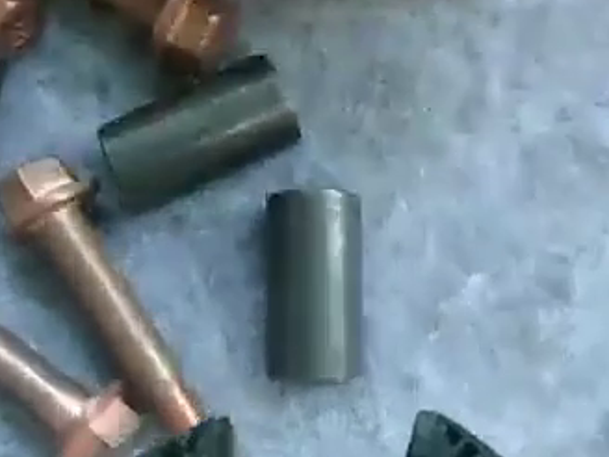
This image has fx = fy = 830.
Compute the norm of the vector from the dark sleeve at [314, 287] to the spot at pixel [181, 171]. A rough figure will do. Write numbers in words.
three centimetres
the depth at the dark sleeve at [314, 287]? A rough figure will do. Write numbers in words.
fifteen centimetres
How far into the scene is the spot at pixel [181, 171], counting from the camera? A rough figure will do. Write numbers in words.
fifteen centimetres
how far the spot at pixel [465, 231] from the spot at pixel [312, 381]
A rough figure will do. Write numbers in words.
four centimetres
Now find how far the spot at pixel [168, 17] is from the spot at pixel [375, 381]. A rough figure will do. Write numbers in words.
eight centimetres
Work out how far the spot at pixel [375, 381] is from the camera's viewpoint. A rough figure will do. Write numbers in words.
sixteen centimetres
